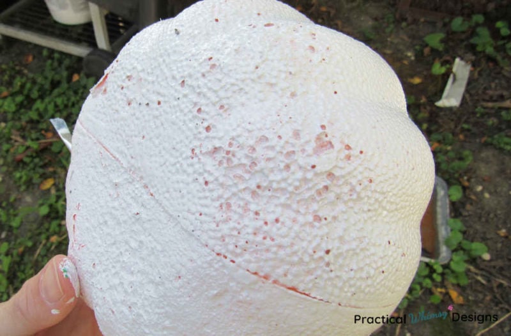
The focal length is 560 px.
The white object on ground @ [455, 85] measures 32 mm across.
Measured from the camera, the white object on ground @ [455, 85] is 976 mm away.
